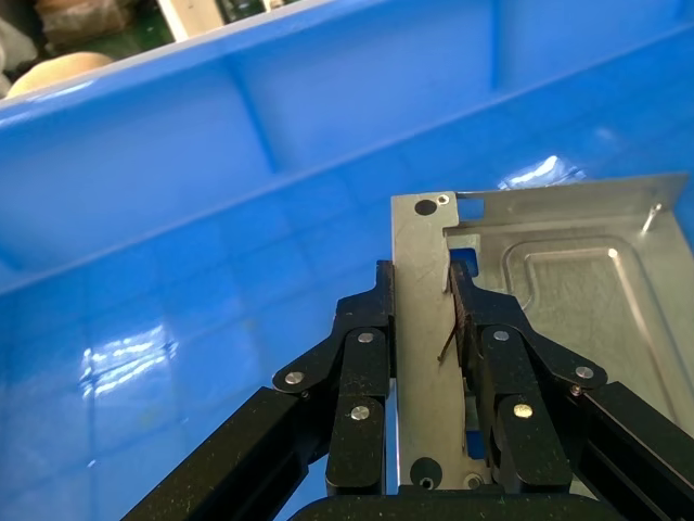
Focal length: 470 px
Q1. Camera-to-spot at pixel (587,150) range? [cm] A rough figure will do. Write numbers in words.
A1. Twenty-five centimetres

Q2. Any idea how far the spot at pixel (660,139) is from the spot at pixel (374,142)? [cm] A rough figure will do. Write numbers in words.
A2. Sixteen centimetres

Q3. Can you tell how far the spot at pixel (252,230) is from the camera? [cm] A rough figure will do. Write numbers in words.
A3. Twenty-six centimetres

